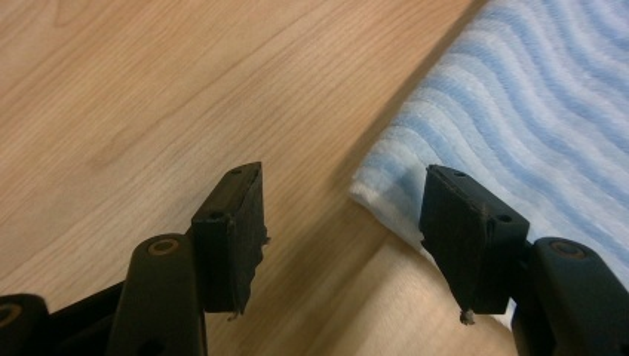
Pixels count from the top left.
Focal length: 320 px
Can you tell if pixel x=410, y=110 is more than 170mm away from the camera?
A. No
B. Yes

A

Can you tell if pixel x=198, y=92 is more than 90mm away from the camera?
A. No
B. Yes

B

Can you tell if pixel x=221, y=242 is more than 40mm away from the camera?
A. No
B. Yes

B

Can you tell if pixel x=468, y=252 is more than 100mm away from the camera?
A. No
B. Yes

A

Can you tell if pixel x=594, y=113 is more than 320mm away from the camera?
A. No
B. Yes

A

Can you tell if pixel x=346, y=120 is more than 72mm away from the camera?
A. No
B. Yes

B

